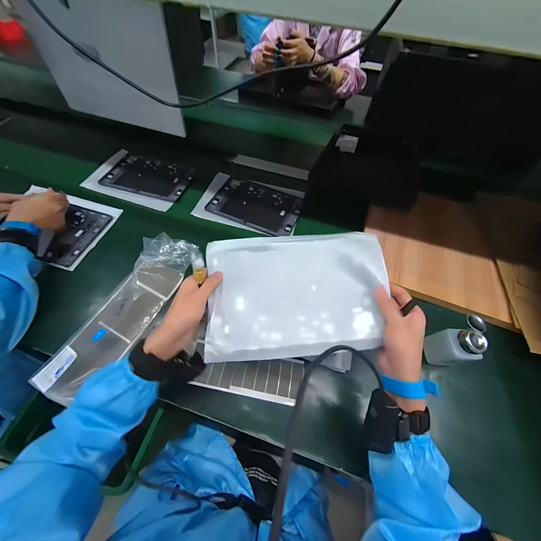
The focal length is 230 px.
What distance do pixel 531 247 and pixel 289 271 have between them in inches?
22.24

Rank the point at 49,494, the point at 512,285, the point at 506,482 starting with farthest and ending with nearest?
the point at 512,285, the point at 506,482, the point at 49,494

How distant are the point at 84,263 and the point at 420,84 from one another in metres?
0.979

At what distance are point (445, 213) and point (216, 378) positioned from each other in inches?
28.22

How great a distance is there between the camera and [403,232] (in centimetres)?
61.4

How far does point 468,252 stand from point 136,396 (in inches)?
29.83

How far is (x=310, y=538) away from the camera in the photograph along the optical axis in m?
0.393

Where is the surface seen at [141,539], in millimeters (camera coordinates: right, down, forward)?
(-148, 309, 266)

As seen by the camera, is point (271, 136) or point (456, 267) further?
point (271, 136)

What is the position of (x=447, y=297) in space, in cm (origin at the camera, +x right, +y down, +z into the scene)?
(39.3, 5.9, 51.5)

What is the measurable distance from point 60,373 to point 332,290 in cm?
49.6

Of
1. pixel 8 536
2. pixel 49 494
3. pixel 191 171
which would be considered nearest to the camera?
pixel 8 536

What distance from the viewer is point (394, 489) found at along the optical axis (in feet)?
0.951

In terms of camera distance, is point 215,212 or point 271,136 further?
point 271,136

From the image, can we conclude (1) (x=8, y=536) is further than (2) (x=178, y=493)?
No

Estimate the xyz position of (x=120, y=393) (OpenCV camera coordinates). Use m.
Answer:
(-0.196, 0.161, 0.305)

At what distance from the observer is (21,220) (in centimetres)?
51.9

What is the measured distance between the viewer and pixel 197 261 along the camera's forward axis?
33.8 centimetres

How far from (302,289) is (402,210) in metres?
0.465

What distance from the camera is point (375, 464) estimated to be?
31.5 cm

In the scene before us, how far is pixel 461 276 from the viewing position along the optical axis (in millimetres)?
543

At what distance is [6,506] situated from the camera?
0.778 ft

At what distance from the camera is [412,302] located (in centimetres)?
33.1
